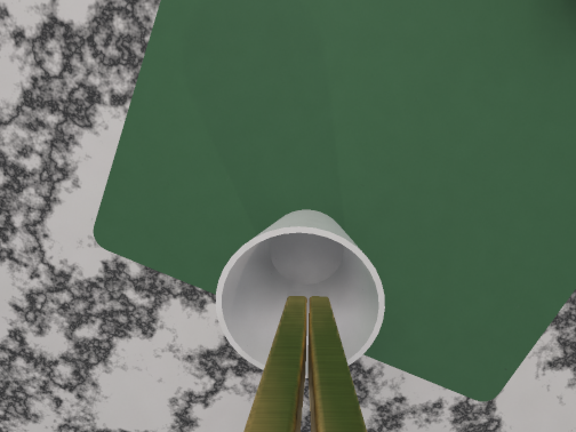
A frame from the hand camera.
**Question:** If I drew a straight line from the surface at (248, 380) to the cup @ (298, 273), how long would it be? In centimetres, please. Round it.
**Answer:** 11

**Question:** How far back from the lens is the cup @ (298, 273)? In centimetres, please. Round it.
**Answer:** 25

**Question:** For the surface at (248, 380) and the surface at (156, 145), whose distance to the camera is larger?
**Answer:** surface at (248, 380)

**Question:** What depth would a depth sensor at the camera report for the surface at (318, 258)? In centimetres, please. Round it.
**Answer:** 24

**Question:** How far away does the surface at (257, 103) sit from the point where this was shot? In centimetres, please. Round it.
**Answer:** 22

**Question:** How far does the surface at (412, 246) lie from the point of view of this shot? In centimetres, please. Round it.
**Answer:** 24

